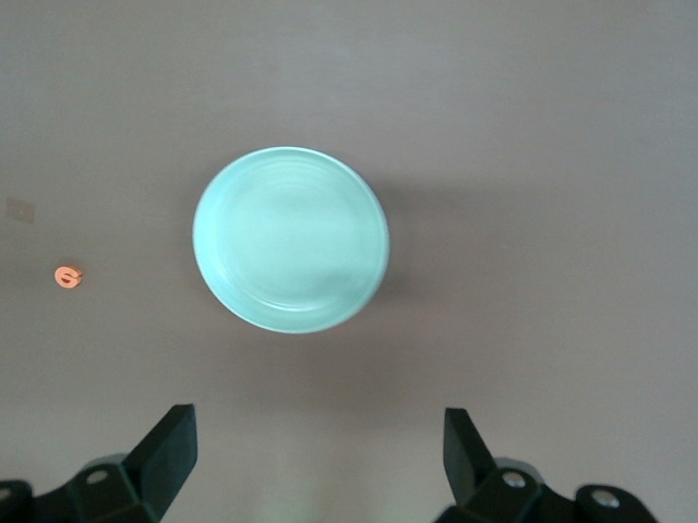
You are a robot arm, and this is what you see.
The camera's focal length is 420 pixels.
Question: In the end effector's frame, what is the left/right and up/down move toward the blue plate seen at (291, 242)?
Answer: It's 0.051 m to the left and 0.048 m up.

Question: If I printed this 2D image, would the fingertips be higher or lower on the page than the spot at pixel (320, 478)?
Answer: In the 2D image, the fingertips appear higher than the spot at pixel (320, 478).

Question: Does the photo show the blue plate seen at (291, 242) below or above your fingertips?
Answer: In the photo, the blue plate seen at (291, 242) is above the fingertips.

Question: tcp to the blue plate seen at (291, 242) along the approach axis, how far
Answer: Around 0.299 m to go.

